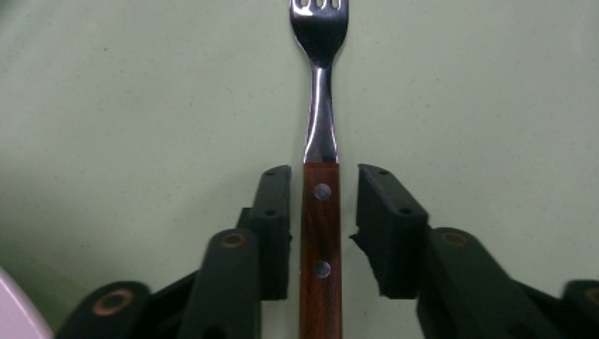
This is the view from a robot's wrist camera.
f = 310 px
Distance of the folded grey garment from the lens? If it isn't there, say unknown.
unknown
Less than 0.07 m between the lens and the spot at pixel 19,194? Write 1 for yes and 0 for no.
0
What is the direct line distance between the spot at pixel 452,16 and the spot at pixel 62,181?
approximately 0.184 m
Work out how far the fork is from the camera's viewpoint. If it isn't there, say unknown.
approximately 0.103 m
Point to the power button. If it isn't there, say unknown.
unknown
